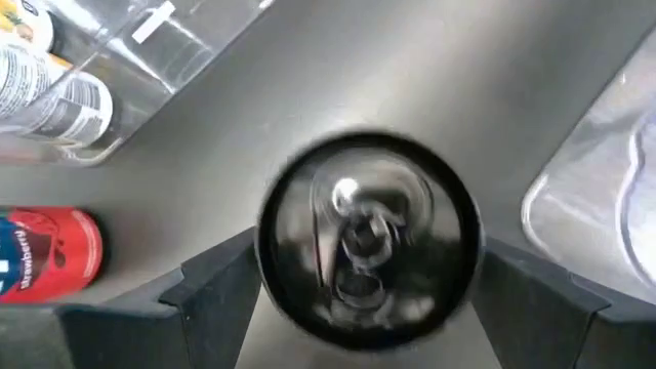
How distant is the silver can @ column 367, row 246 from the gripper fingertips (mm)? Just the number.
30
